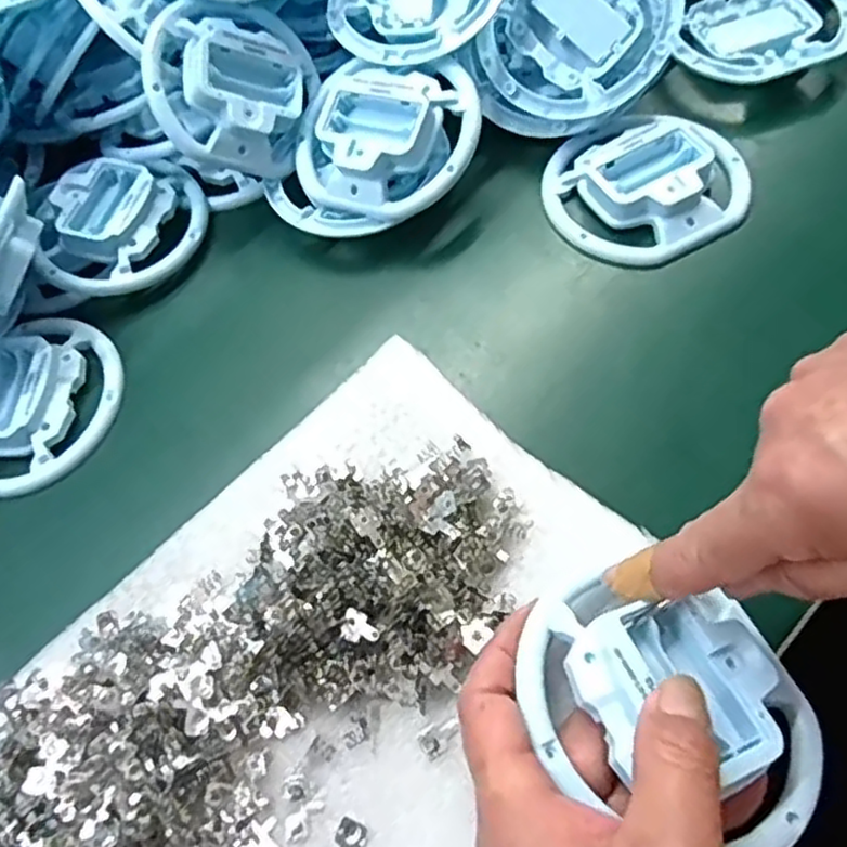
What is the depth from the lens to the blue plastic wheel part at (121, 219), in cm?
43.8
